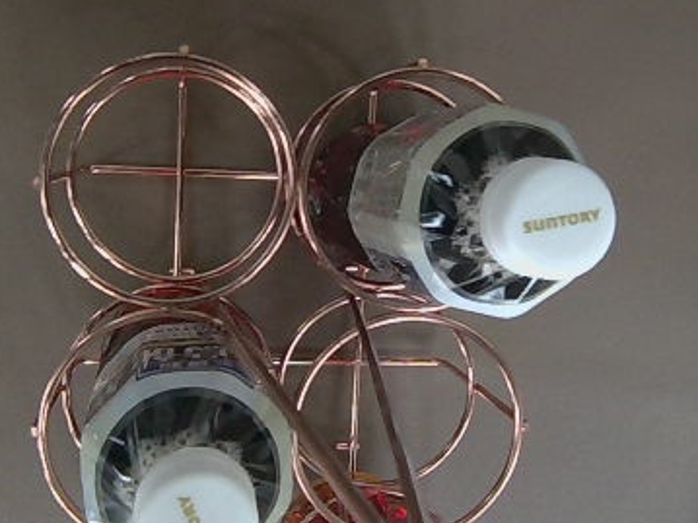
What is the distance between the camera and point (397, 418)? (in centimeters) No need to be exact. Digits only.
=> 46
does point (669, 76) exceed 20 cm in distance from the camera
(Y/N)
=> Y
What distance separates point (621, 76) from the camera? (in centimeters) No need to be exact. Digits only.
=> 44
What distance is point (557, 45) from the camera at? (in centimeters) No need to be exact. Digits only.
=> 43
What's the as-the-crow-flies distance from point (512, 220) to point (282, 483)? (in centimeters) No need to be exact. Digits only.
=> 11
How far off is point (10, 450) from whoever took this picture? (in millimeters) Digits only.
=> 431
